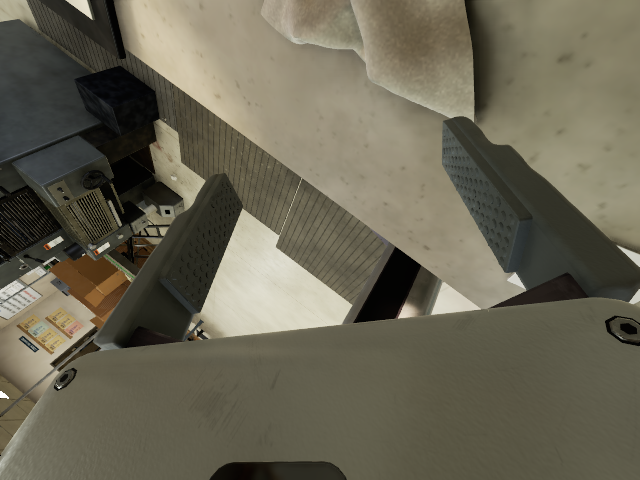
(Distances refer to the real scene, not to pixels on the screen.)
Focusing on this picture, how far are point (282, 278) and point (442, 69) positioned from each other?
2.353 m

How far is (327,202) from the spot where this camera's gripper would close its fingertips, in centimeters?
142.4

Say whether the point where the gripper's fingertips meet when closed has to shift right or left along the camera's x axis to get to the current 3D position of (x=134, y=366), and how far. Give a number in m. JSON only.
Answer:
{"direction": "left", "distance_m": 0.041}

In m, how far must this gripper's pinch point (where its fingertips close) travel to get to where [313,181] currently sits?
0.198

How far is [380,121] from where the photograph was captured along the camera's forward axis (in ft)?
0.812

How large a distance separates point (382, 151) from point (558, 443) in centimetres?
25.8

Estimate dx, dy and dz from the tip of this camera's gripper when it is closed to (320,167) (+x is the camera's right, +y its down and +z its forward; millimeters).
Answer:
(-5, -45, 175)

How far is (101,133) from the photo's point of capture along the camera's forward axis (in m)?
1.728

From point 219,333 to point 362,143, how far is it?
224.52 inches

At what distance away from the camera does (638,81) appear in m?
0.157

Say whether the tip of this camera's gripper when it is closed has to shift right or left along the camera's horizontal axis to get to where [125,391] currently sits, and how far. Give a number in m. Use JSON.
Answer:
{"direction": "left", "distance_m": 0.040}

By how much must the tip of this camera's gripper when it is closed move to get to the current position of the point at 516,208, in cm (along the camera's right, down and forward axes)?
(4.7, 2.7, -6.6)

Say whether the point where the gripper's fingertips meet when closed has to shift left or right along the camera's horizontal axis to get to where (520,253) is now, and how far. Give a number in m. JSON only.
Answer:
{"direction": "right", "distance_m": 0.051}

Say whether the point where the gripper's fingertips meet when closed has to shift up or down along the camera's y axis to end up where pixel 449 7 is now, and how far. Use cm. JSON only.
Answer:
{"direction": "up", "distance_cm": 10.3}

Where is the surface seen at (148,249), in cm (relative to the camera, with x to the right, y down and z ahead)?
(-227.3, 12.6, 378.0)

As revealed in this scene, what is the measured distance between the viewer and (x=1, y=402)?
4.958m

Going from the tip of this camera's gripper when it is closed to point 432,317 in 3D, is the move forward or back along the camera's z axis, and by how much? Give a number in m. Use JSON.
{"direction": "back", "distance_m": 0.094}

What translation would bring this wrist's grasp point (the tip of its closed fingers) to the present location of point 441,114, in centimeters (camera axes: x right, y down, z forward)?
(8.8, -6.1, 7.7)

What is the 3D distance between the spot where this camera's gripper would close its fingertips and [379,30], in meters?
0.105

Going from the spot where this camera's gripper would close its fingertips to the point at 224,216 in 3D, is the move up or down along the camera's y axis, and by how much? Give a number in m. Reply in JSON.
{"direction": "down", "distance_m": 0.024}
